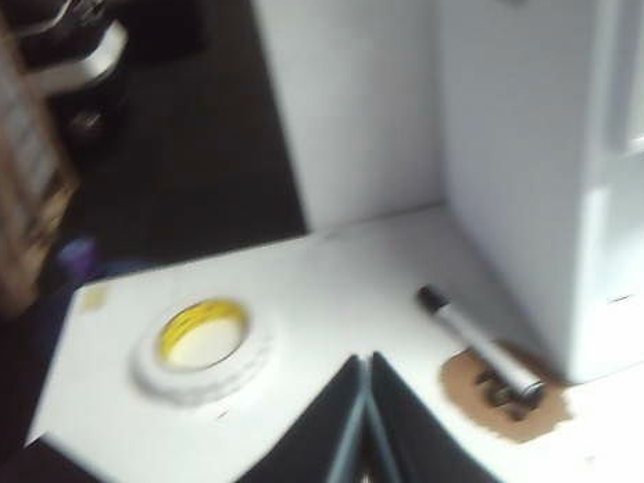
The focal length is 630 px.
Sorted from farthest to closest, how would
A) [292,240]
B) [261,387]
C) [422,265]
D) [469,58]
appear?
[292,240] → [422,265] → [261,387] → [469,58]

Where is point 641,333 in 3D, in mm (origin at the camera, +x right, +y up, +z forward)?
(246, -71, 475)

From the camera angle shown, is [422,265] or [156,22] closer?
[422,265]

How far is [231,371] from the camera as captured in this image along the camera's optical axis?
0.54 meters

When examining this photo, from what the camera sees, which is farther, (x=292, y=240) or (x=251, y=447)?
(x=292, y=240)

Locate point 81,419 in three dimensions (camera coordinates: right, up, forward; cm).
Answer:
(-20.5, -15.2, 56.2)

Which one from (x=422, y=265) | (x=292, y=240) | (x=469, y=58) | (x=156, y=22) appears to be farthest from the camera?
(x=156, y=22)

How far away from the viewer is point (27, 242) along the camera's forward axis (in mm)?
1893

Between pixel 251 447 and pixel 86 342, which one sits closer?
pixel 251 447

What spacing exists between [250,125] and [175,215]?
503 mm

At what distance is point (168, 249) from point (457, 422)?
147.5 centimetres

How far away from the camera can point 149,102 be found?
2566 millimetres

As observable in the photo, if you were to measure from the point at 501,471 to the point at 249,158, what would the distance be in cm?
176.7

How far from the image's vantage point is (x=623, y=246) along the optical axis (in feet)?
1.53

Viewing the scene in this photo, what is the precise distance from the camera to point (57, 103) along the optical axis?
2.37 metres

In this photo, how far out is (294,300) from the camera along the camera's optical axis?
61.0 cm

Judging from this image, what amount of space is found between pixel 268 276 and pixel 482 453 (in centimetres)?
27.8

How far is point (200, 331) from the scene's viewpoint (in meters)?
0.59

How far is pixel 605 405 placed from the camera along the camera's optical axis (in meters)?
0.46

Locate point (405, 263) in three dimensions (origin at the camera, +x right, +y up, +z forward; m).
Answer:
(0.082, -0.021, 0.613)

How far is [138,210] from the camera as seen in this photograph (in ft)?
6.63

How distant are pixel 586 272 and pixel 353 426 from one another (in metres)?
0.36

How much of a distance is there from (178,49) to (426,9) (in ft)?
8.53
